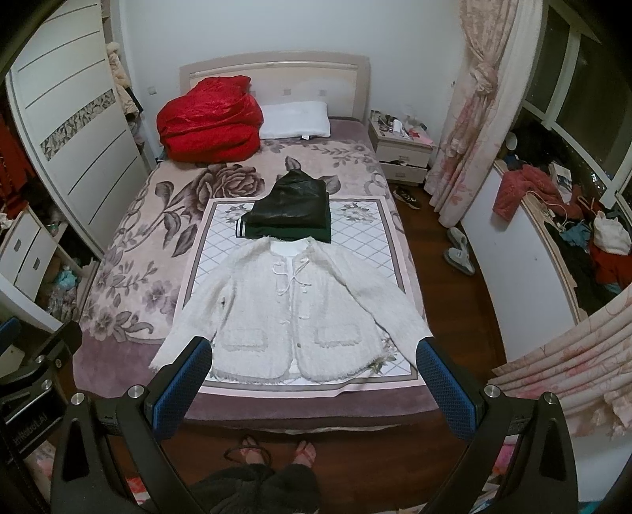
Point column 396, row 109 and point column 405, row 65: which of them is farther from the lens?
point column 396, row 109
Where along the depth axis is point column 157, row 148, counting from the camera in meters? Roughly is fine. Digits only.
1.7
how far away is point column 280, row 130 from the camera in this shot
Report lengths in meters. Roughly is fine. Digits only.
1.5
